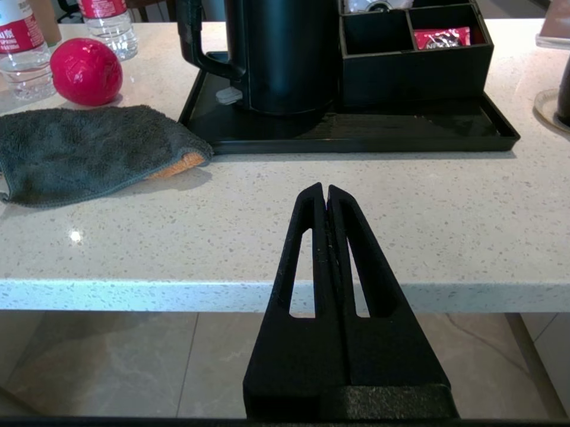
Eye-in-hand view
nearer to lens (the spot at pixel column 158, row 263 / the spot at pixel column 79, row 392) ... The spot at pixel column 158, row 263
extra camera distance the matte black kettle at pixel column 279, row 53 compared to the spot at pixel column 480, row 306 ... 0.112 meters
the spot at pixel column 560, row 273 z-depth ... 0.290 meters
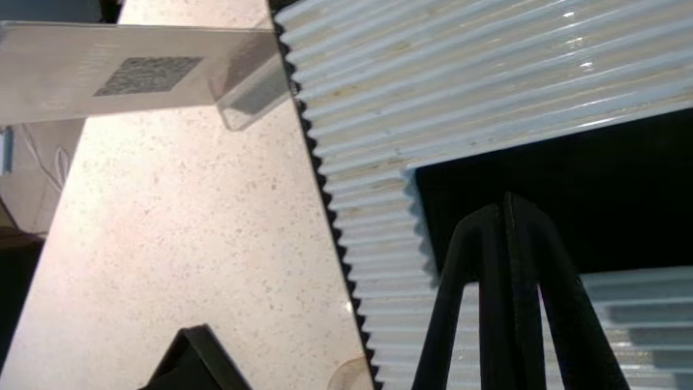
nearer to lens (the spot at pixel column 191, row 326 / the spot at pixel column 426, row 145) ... The spot at pixel column 426, row 145
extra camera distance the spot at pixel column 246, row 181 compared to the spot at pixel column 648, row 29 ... 0.328 meters
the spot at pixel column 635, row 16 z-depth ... 0.108 meters
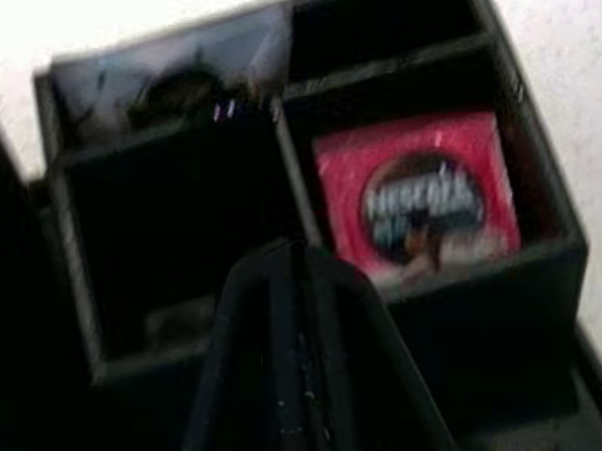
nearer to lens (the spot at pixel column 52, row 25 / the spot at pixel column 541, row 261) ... The spot at pixel column 541, row 261
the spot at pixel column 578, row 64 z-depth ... 0.471 meters
